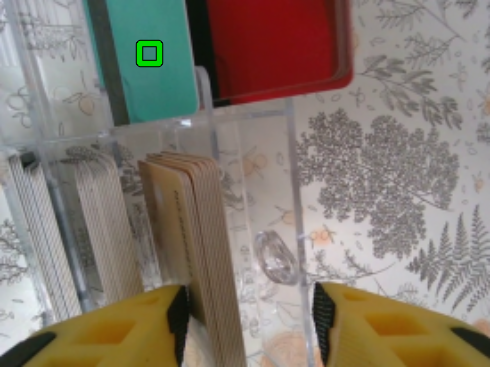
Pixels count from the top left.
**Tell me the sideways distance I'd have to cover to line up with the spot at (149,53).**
Left 2.5cm

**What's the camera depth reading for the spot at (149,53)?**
7.4cm

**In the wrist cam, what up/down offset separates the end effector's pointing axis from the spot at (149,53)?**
Up 7.0cm

